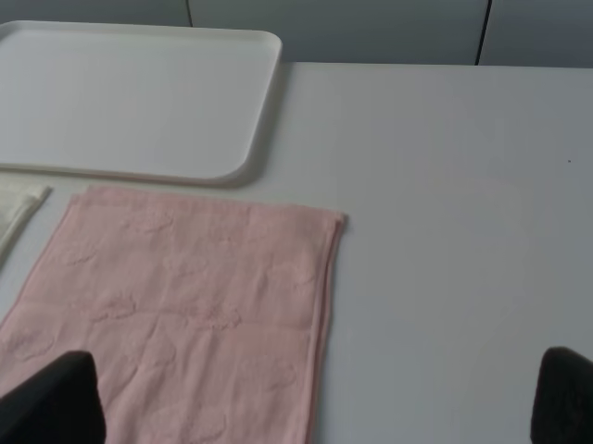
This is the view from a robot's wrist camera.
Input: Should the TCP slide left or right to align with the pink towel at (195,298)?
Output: Left
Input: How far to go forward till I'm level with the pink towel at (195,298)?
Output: 289 millimeters
